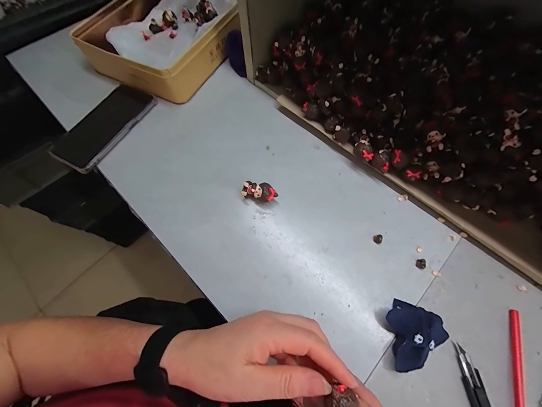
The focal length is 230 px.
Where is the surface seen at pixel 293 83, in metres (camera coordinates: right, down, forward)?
(0.035, -0.186, 0.365)

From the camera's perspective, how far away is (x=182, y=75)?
35.8 centimetres

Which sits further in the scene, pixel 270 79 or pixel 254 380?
pixel 270 79

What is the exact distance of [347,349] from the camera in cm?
24.3

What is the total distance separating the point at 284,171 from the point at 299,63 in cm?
16.7

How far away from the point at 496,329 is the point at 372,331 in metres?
0.130

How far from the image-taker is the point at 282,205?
1.029ft

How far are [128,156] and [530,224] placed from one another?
0.532m

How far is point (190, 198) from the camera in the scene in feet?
1.032

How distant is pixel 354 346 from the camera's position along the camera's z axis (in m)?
0.243

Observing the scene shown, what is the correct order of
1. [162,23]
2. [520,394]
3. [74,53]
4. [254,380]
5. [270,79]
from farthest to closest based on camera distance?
[74,53] → [162,23] → [270,79] → [520,394] → [254,380]

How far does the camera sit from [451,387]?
22.6cm

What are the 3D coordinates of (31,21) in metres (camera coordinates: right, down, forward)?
(-0.418, -0.316, 0.409)

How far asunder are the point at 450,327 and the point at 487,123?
0.843ft

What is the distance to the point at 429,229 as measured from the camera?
294mm

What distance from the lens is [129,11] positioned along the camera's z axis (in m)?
0.446

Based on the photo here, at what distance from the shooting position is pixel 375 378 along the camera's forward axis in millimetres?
232

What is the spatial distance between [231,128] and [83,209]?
696 millimetres

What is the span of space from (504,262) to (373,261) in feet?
0.509

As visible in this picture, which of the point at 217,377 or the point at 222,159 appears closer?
the point at 217,377

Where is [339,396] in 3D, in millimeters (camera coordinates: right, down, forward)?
(52, 145, 176)

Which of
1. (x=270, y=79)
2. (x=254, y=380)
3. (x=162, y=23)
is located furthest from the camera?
(x=162, y=23)

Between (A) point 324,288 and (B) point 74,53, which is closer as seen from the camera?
(A) point 324,288
